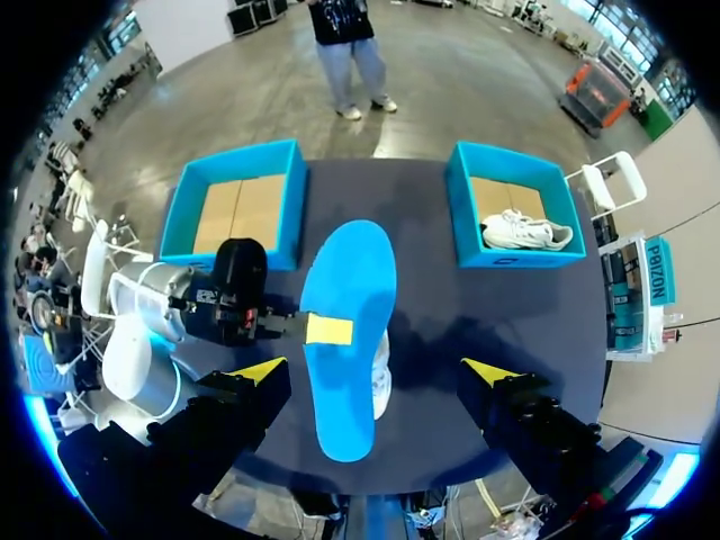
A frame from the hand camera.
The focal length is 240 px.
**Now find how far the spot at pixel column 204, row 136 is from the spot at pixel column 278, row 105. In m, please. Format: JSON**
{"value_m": 0.831}

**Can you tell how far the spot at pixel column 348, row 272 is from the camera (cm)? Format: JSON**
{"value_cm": 23.0}

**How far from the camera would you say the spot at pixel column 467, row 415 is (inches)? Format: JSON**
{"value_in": 20.1}

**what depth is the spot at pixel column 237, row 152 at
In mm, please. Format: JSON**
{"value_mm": 488}

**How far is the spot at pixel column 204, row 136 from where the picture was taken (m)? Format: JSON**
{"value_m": 1.589}

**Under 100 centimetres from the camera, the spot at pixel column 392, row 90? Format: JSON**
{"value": false}

